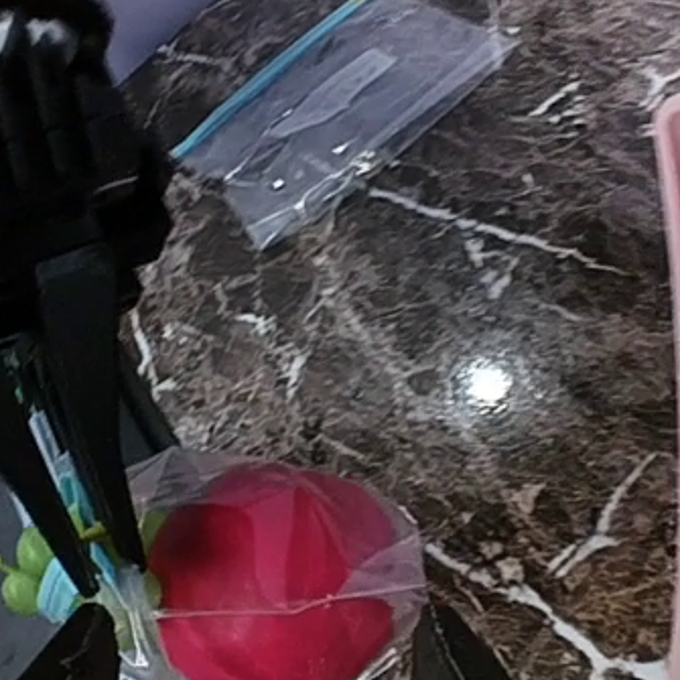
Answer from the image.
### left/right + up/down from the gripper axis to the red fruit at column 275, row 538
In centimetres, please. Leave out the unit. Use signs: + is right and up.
(0.2, -4.1)

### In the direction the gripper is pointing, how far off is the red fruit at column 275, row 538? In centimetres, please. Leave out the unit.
6.1

